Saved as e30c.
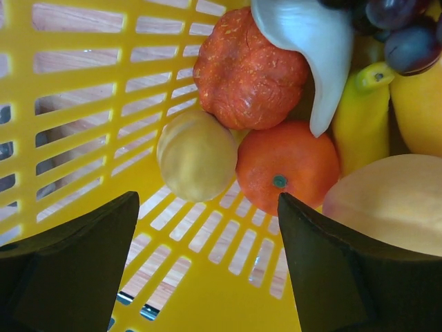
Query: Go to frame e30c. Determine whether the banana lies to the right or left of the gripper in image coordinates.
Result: right
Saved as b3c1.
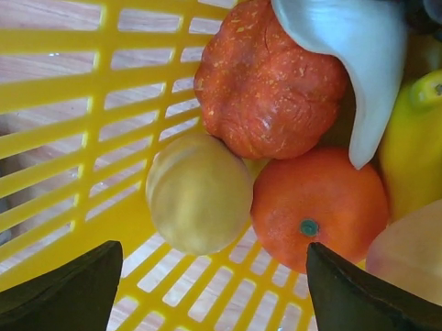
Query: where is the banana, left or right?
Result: right
